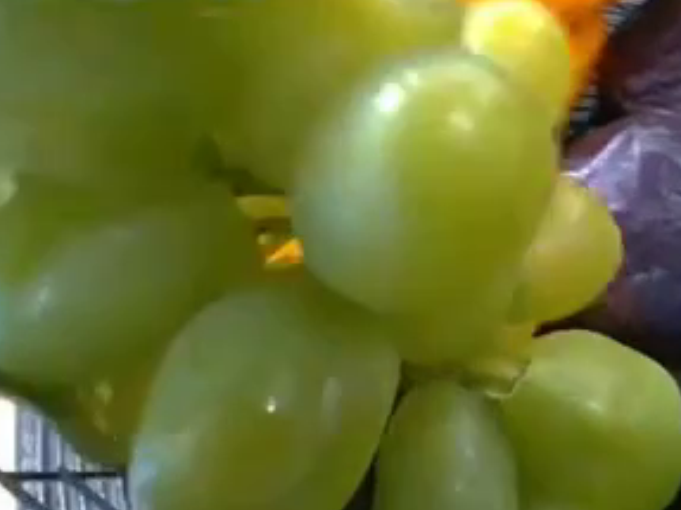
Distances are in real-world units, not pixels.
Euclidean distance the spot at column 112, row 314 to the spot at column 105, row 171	0.013 metres
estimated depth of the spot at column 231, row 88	0.069 metres
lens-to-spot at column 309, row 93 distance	0.068 metres
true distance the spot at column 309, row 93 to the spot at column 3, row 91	0.025 metres
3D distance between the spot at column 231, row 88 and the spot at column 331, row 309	0.021 metres
